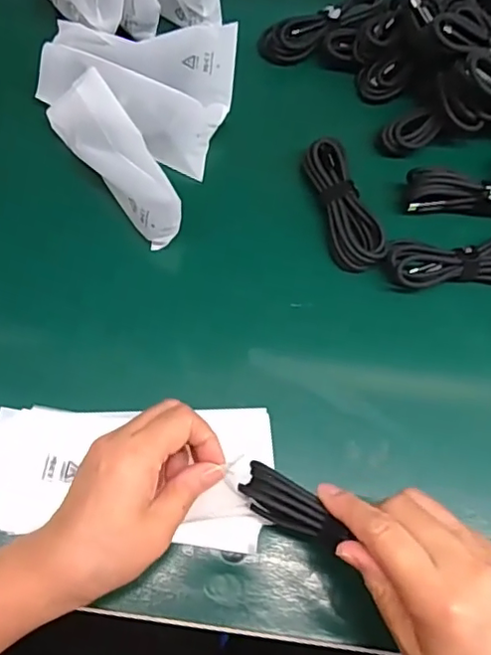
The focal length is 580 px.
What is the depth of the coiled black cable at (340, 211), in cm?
43.1
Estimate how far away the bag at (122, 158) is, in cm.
43.8
